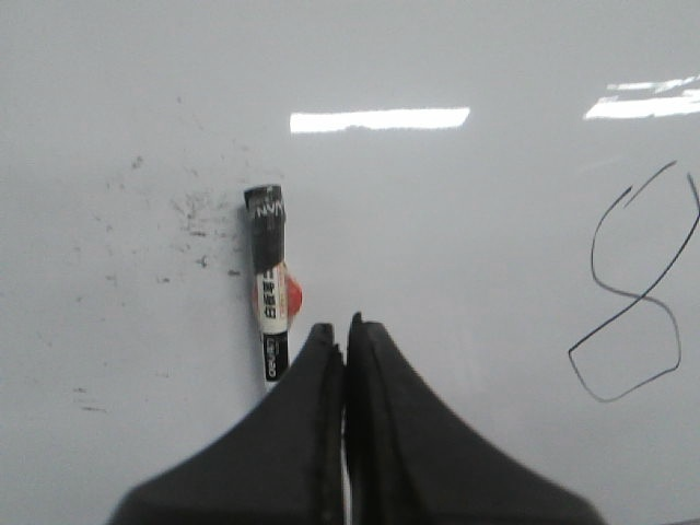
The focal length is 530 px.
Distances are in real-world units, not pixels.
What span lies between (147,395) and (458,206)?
0.223 metres

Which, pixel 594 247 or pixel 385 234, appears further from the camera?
pixel 594 247

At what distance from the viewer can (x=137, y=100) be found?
0.980ft

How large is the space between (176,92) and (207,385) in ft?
0.573

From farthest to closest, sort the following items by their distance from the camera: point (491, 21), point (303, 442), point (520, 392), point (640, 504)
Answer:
point (640, 504), point (520, 392), point (491, 21), point (303, 442)

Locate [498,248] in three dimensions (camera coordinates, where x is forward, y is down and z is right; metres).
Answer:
(0.345, 0.007, 0.095)

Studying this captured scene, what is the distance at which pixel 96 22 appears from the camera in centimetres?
29.0

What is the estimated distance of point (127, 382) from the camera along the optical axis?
0.323 m

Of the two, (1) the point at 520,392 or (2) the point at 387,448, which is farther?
(1) the point at 520,392

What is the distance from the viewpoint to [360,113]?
31.8 centimetres

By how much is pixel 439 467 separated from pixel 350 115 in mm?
271

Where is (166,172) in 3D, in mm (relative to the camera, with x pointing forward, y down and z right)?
(307, -38, -105)

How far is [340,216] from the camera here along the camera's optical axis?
1.070 feet

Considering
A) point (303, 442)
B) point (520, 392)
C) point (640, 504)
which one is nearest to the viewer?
point (303, 442)

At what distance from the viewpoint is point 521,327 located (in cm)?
35.6

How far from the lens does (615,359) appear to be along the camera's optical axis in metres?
0.369

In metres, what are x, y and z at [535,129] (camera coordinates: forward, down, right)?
(0.336, -0.068, 0.115)

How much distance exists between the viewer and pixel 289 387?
0.301 feet

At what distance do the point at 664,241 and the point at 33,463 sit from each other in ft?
1.389

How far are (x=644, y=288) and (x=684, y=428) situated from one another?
0.111m

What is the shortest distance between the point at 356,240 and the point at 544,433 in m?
0.190

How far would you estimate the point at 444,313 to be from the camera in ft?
1.136

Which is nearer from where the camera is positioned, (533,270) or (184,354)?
(184,354)
